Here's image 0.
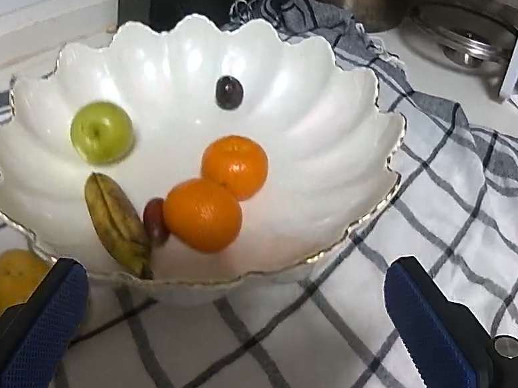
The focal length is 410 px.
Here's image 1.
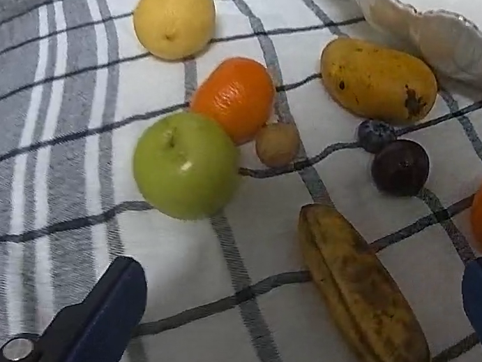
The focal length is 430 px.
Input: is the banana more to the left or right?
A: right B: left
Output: A
